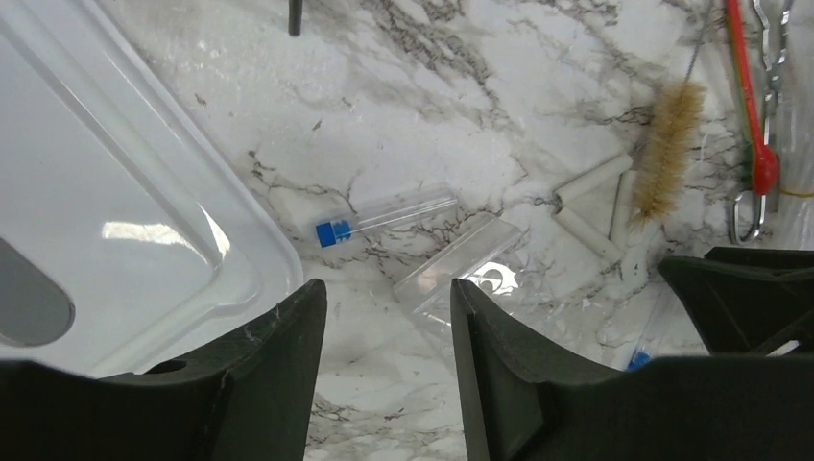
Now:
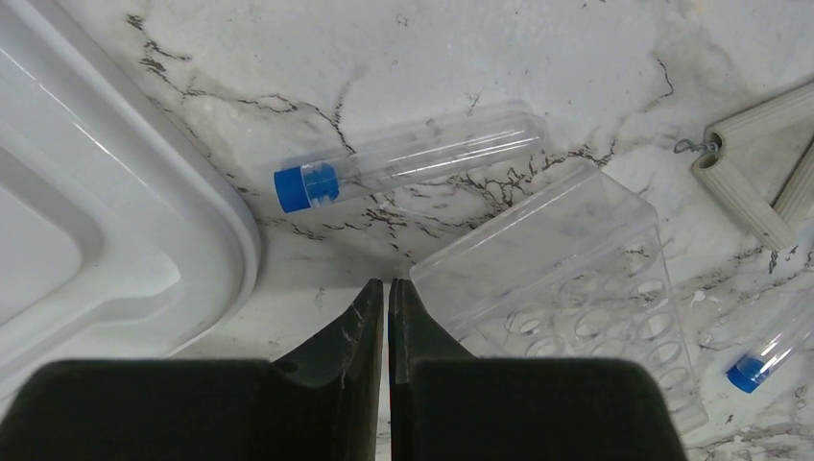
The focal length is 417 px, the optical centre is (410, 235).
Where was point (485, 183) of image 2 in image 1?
[432, 230]
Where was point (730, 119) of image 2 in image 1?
[563, 186]
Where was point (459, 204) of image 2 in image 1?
[418, 243]
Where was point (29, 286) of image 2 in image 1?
[177, 295]
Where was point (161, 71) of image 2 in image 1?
[260, 176]
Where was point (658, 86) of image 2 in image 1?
[518, 171]
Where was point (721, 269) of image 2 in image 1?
[593, 282]
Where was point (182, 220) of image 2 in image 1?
[268, 251]
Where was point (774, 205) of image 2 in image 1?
[609, 236]
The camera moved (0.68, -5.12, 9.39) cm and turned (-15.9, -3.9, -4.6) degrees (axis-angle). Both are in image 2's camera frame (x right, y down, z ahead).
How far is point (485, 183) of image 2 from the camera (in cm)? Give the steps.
In image 1: (432, 230)
Lens distortion: small
With the camera's turn undone = (432, 230) rotated by (15.9, 3.9, 4.6) degrees = (467, 114)
Parallax in y = 114 - 183 = -69 px
Pixels from centre = 114 - 235 = -121 px
Depth = (focal length * move down - pixels from centre * move ahead) / parallax = (417 * (-5.12) - (-121) * 9.39) / (-69) = (-2135.04 - (-1136.19)) / (-69) = -998.85 / (-69) = 14.5 cm
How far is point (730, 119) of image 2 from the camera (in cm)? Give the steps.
In image 1: (563, 186)
Lens distortion: small
With the camera's turn undone = (563, 186) rotated by (15.9, 3.9, 4.6) degrees = (618, 74)
Parallax in x = 618 - 730 = -112 px
Pixels from centre = 618 - 410 = 208 px
Depth = (focal length * move right - pixels from centre * move ahead) / parallax = (417 * 0.68 - 208 * 9.39) / (-112) = (283.56 - 1953.12) / (-112) = -1669.56 / (-112) = 14.9 cm
